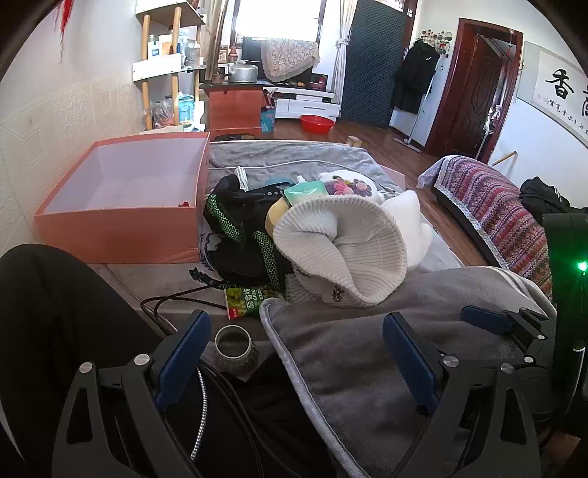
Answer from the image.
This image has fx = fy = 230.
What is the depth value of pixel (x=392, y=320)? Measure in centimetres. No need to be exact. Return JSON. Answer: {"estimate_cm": 10}
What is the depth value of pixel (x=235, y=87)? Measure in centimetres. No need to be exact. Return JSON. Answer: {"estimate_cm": 110}
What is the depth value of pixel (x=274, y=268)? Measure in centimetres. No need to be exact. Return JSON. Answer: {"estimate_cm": 30}
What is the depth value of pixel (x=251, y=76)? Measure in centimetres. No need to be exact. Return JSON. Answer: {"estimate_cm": 109}
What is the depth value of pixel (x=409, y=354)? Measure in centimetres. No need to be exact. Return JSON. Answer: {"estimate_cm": 8}
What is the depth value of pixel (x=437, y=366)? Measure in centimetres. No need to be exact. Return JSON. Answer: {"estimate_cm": 6}
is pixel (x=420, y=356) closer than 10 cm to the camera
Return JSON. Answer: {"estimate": true}
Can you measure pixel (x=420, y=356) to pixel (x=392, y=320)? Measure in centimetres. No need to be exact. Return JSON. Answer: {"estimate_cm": 3}
